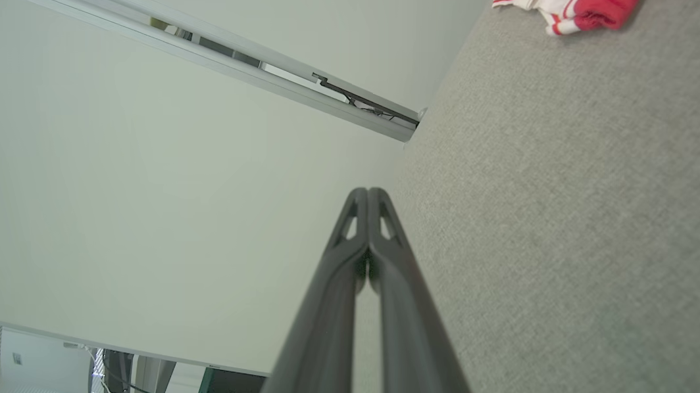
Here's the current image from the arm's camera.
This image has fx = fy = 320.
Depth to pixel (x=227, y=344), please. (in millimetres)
Approximately 1135 mm

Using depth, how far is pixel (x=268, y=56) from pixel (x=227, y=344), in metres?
Approximately 0.966 m

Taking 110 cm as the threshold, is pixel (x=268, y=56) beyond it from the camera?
No

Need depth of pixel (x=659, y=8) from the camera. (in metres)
Approximately 0.148 m

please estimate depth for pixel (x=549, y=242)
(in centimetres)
Approximately 16.5 cm

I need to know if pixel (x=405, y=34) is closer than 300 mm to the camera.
No

